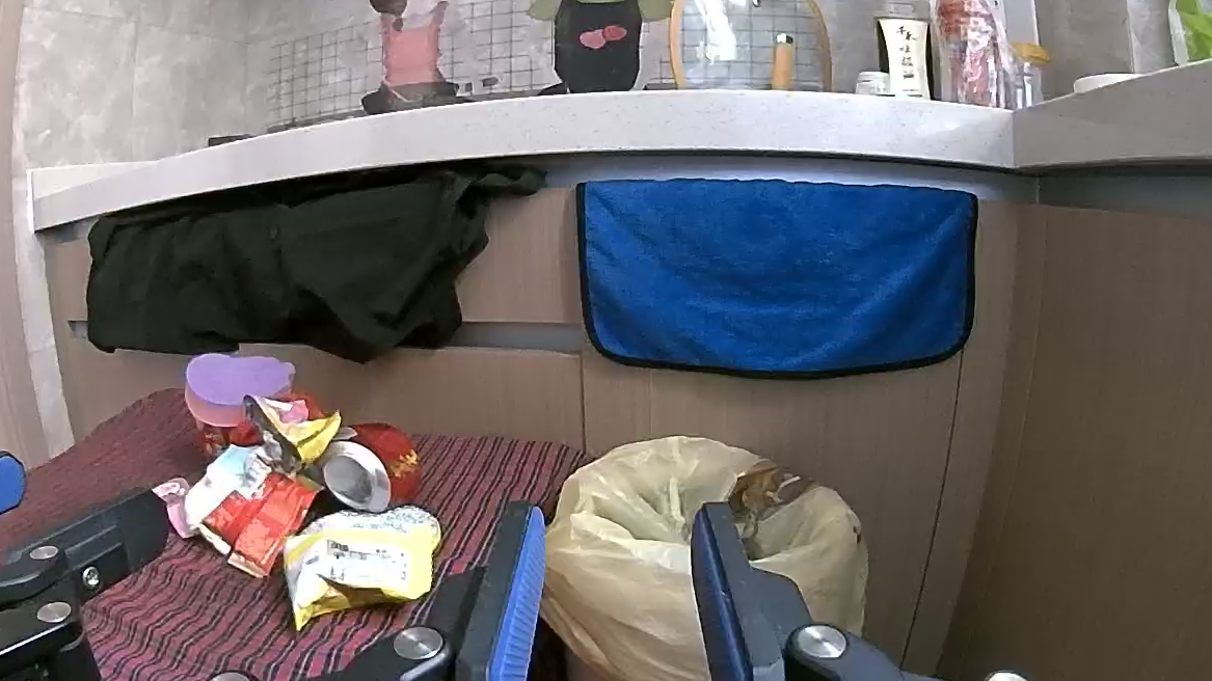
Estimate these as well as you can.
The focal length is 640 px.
1. Suppose the planner mirrors the frame horizontally. Which side, right or left, holds the black cloth at column 351, row 268?
right
2. Which side should I shove the black cloth at column 351, row 268 from, left or right, so it slides out of the frame across the more distant side edge?
left
